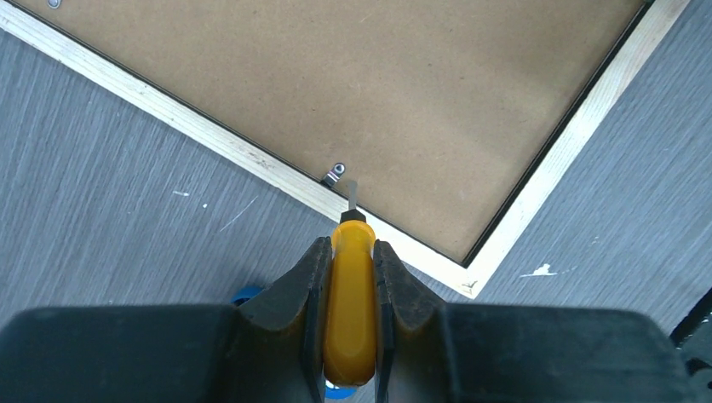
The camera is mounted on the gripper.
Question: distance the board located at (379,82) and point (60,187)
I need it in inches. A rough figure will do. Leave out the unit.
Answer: 9

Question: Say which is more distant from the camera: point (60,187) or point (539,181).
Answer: point (60,187)

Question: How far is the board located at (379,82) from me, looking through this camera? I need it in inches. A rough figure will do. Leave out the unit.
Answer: 8

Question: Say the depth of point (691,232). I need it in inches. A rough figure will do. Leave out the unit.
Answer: 9

